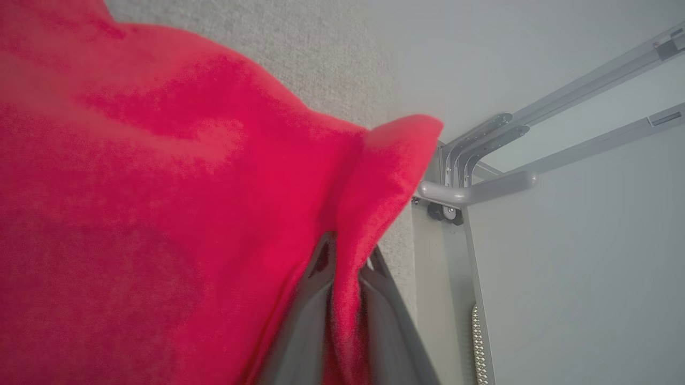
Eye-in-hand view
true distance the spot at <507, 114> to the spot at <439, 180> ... 198 millimeters.
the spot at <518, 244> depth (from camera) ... 469 millimeters.
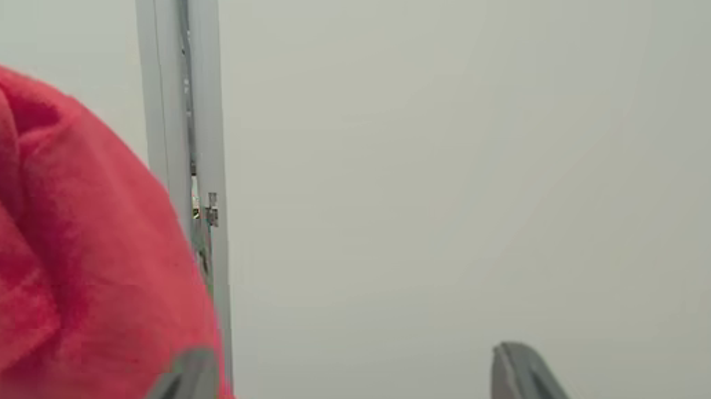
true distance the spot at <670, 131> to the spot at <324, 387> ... 402 millimeters.
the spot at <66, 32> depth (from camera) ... 660 millimeters.
